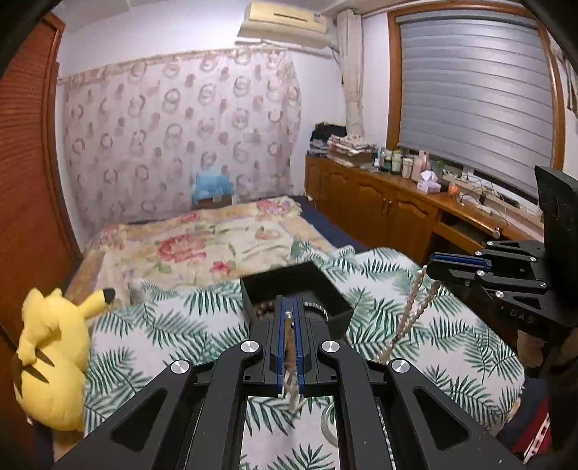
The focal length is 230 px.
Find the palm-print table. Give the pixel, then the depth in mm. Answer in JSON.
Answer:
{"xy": [162, 327], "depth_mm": 298}

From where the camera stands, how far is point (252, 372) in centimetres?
6.8

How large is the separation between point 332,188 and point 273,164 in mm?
624

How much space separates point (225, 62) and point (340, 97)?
125.5 centimetres

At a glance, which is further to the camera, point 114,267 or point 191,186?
point 191,186

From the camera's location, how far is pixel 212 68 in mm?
1498

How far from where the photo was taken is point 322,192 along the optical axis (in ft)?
7.080

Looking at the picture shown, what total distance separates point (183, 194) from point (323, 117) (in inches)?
63.61

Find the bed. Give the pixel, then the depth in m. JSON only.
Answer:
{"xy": [202, 247], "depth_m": 1.052}

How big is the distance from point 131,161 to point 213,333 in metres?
1.931

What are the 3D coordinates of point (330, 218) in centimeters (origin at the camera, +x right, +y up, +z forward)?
(39.7, 15.6, 213.3)

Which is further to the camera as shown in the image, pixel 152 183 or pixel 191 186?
pixel 191 186

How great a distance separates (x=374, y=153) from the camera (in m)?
1.770

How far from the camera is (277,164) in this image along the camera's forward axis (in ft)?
7.062

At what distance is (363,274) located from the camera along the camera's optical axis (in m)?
0.441

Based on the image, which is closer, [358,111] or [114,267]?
[114,267]

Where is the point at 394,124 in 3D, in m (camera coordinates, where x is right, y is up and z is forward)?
(0.930, 0.989, 1.664)

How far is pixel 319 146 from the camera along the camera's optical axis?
212.0 centimetres

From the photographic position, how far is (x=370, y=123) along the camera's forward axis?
6.165 ft
